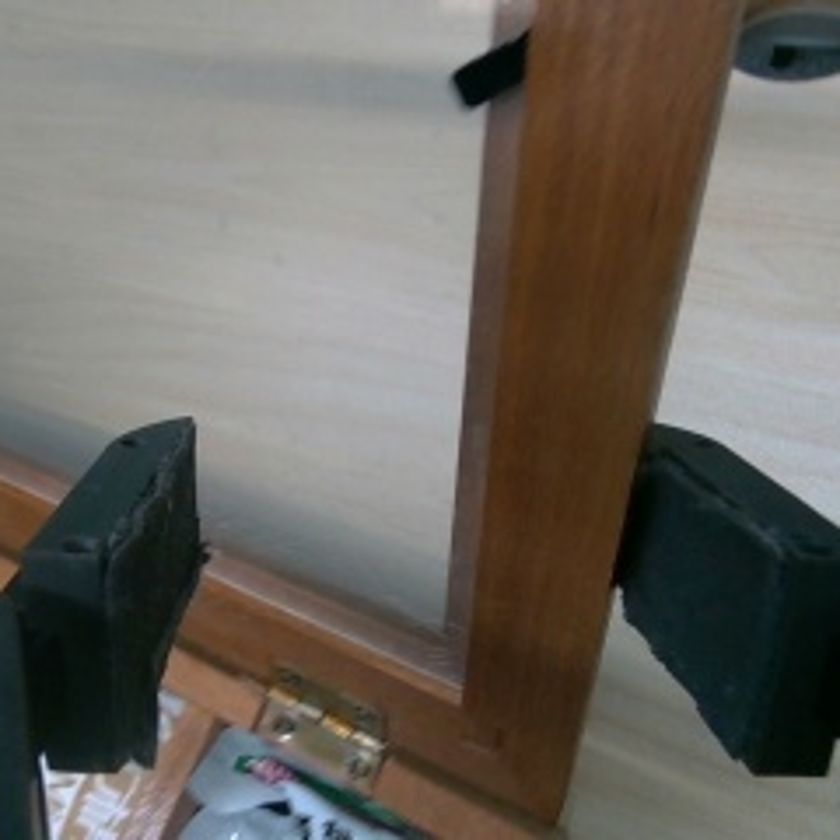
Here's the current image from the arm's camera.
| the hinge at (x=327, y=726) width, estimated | 13 millimeters. |
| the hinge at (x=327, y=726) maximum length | 24 millimeters. |
